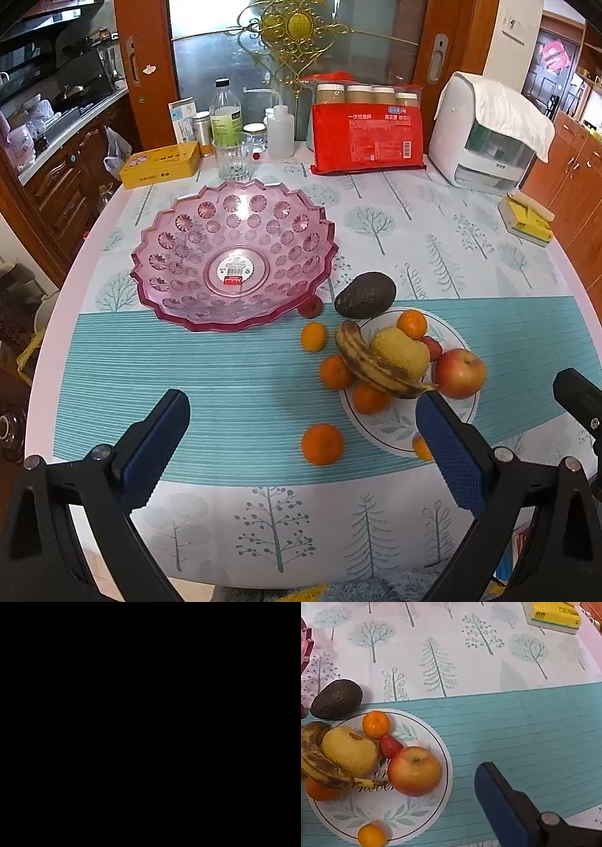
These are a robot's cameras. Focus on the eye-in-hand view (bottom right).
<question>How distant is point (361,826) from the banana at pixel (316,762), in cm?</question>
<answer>10.4 cm</answer>
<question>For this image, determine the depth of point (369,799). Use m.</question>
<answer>0.323 m</answer>
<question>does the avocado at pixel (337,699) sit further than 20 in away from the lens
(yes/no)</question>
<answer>No</answer>
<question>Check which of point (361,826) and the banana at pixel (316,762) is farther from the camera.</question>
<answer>Point (361,826)</answer>
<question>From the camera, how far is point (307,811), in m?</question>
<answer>0.296 m</answer>
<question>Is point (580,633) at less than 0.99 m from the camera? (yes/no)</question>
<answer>Yes</answer>
